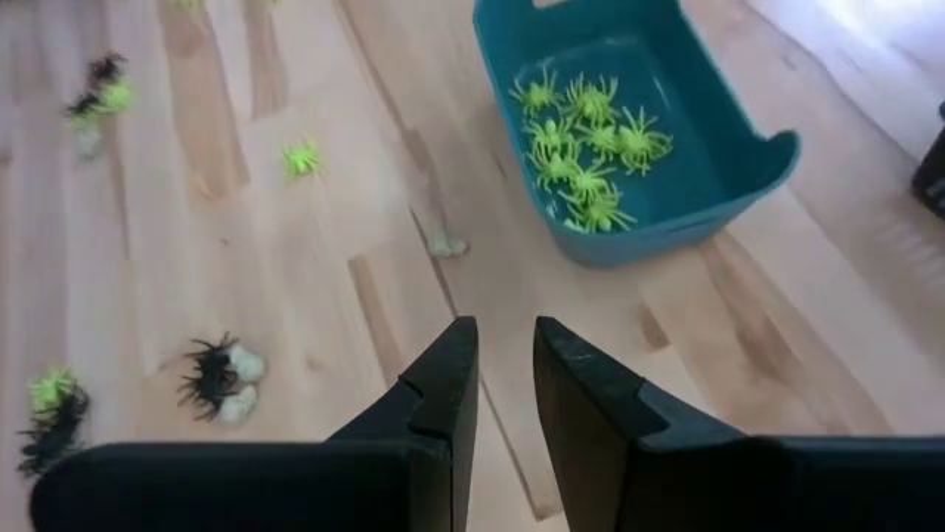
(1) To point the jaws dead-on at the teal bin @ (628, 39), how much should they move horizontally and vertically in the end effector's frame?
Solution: right: 7.9 centimetres, up: 7.8 centimetres
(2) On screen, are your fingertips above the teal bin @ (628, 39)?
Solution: no
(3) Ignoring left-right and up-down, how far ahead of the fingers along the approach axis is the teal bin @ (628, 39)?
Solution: 20.2 centimetres
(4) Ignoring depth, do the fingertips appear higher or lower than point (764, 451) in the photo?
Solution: higher
